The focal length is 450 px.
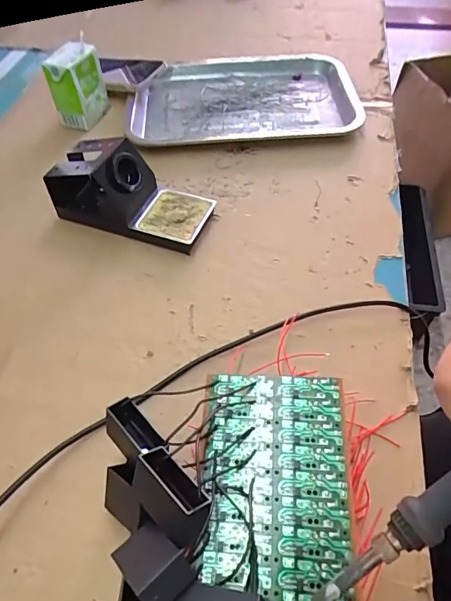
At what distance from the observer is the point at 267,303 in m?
0.423

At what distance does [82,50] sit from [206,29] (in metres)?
0.386

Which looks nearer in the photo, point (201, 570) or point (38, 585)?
point (201, 570)

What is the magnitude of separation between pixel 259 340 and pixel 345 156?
28.9 centimetres

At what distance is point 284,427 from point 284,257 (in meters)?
0.204

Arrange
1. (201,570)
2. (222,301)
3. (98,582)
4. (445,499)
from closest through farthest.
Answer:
(445,499)
(201,570)
(98,582)
(222,301)

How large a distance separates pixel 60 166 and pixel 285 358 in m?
0.303

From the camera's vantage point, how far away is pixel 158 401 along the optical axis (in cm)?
36.2

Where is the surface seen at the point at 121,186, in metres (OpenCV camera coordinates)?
(-0.104, -0.114, 0.446)

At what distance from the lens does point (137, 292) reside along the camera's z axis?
432mm

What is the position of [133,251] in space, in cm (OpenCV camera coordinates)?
(-9.5, -5.1, 46.4)

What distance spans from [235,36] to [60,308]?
0.599 meters

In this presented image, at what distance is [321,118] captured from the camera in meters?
0.598

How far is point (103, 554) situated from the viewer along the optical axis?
11.75 inches

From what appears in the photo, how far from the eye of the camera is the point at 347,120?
566mm

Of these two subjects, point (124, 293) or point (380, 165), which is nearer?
point (124, 293)

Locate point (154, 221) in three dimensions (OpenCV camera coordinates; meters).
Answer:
(-0.074, -0.082, 0.467)

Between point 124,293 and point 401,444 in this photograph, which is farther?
point 124,293

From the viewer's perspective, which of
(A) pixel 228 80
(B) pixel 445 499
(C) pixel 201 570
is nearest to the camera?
(B) pixel 445 499

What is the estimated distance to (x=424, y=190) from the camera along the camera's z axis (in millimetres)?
1424

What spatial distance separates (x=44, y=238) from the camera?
1.625 ft

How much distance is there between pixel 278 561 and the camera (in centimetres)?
25.2

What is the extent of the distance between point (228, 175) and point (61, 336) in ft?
0.878
